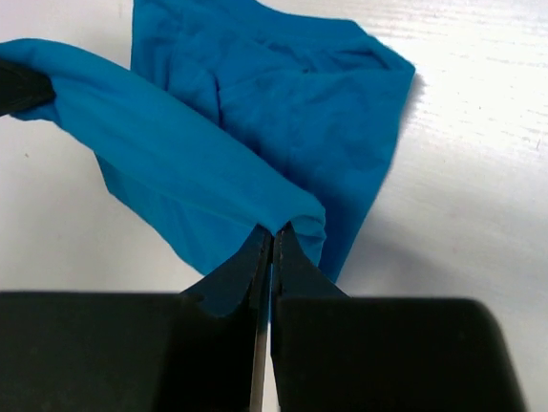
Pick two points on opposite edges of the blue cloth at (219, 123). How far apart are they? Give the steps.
Physical size ≈ 22.7 cm
Edge pixels: (20, 42), (378, 188)
Size in pixels = sqrt((378 - 20)^2 + (188 - 42)^2) = 387 px
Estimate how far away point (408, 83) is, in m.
0.233
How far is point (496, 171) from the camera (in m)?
0.222
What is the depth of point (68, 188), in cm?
40.2
